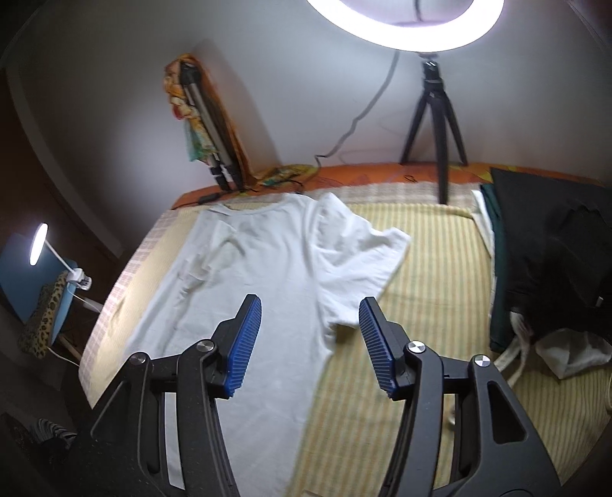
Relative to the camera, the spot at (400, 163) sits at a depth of 15.8 inches.
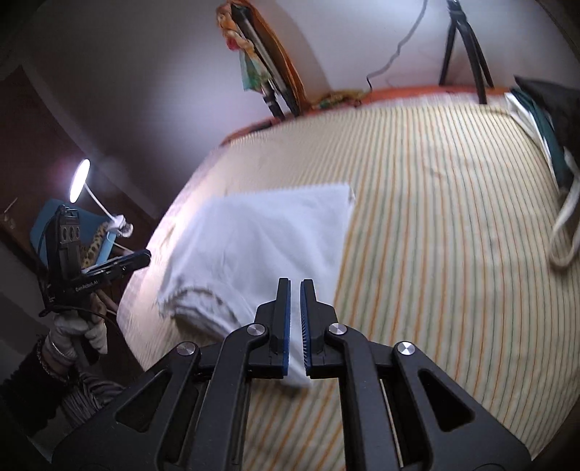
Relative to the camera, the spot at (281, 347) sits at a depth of 2.8 inches.
